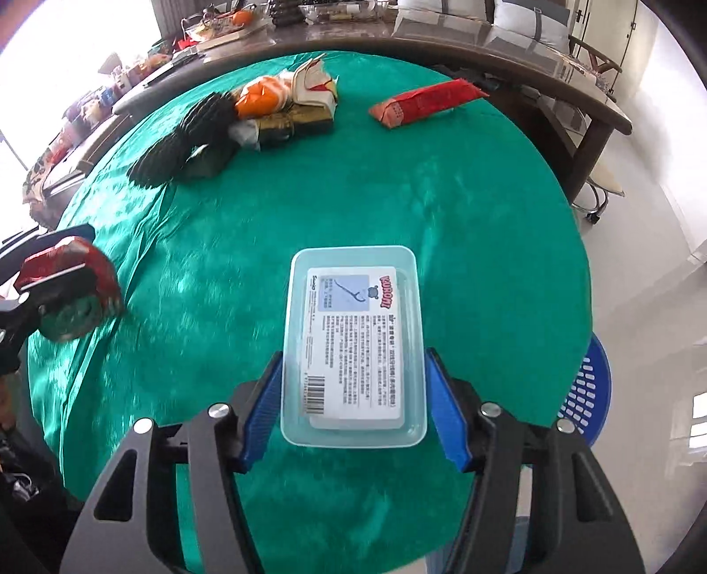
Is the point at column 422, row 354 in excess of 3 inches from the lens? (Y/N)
Y.

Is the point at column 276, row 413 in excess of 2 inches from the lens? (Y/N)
Y.

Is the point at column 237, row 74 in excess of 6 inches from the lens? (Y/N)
Y.

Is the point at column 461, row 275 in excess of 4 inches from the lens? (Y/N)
Y.

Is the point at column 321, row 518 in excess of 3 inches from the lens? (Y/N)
Y.

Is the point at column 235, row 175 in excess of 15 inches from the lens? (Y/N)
N.

